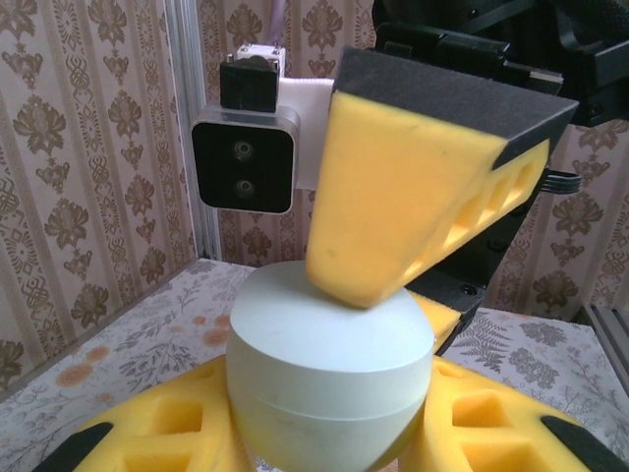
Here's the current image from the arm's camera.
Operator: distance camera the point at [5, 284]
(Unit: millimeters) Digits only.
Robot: 470
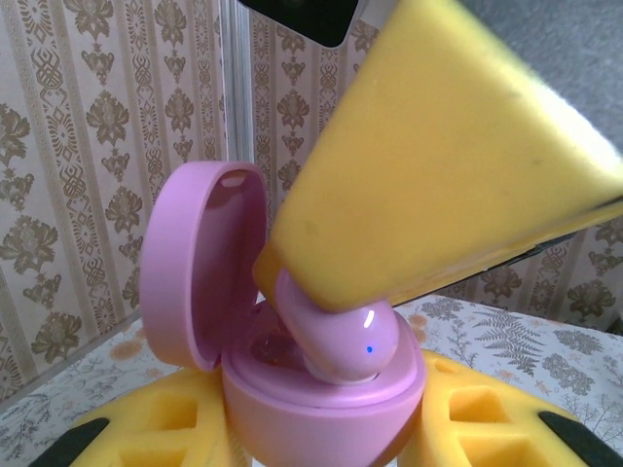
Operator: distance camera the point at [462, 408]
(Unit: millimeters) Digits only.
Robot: 76
